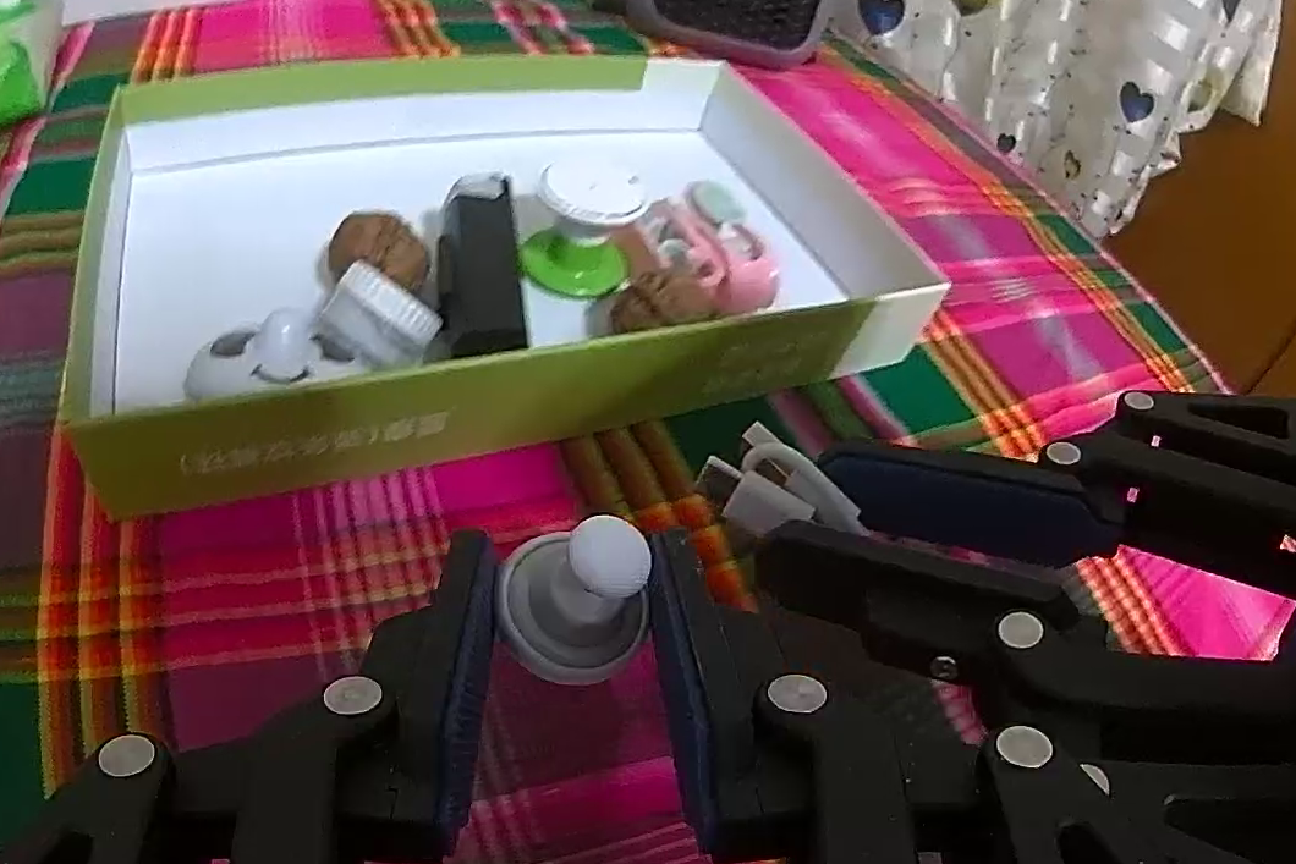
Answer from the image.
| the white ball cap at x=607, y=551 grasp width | 0.012 m |
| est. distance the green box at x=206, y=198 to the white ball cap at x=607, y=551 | 0.198 m |
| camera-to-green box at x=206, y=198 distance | 0.229 m |
